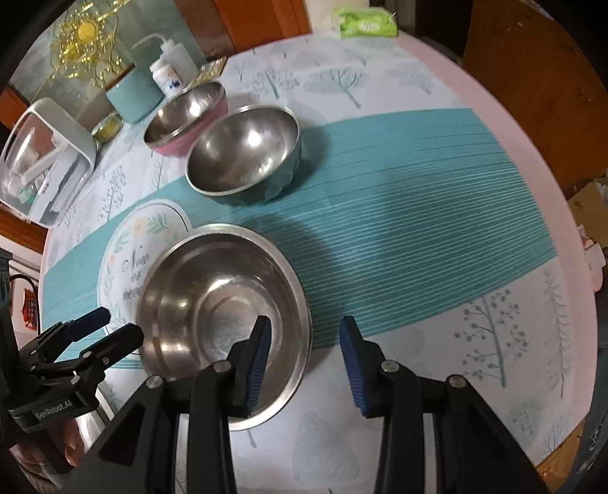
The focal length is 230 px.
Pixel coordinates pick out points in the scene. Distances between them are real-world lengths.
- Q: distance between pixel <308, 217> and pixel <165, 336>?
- 16.9 cm.
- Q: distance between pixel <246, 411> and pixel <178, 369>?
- 14.3 cm.
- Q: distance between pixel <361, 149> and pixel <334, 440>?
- 27.9 cm.
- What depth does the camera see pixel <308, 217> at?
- 20.9 cm.
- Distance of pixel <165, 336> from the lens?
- 17.1 cm.
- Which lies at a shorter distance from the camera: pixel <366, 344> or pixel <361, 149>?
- Pixel <366, 344>.
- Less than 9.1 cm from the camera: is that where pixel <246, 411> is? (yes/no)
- Yes.
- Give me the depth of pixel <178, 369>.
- 16.3 cm.
